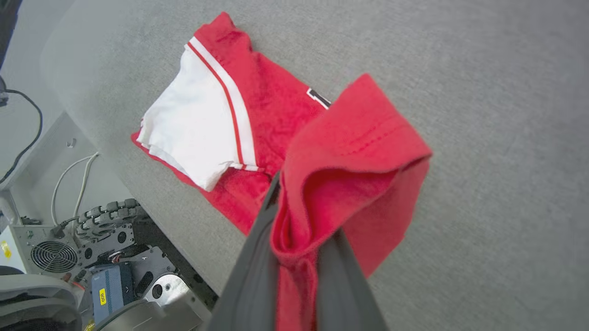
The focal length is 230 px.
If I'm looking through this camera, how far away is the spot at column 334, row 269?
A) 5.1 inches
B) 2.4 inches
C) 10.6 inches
B)
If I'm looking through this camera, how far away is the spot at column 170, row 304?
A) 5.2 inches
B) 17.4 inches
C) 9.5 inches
B)
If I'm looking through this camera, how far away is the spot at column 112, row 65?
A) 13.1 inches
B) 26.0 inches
A)
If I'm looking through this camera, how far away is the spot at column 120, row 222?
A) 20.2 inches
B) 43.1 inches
A)
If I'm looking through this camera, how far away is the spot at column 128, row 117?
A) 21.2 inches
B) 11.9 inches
B)
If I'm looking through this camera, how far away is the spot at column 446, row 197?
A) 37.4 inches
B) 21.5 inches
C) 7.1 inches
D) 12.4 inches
C)
